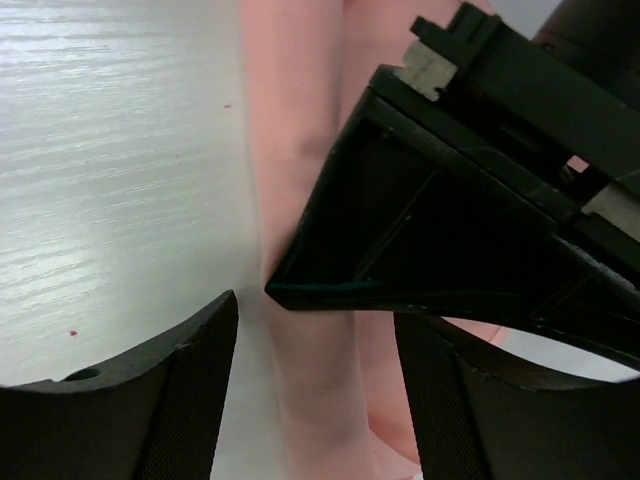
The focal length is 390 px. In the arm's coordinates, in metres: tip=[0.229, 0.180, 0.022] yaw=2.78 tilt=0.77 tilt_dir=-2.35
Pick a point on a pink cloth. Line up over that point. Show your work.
Pink cloth: at (314, 50)
Where the gripper would land: (300, 285)
Offset right in the image ~ 0.001 m
Offset up in the image ~ 0.088 m
Image right, in the arm's axes = (cos(yaw), sin(yaw)) = (cos(2.78), sin(2.78)) = (-0.935, 0.354)
Image up, in the arm's axes = (-sin(yaw), cos(yaw)) = (-0.354, -0.935)
Move = offset right * image right + offset up * image up = 0.001 * (-0.935, 0.354) + 0.088 * (-0.354, -0.935) = (-0.032, -0.082) m
Goal = tip + move = (0.229, 0.180) + (-0.032, -0.082) = (0.197, 0.098) m
Length of the move = sqrt((-0.032)**2 + (-0.082)**2) = 0.088 m
Lined up before the move (within 0.02 m)? 0.088 >= 0.02, so no
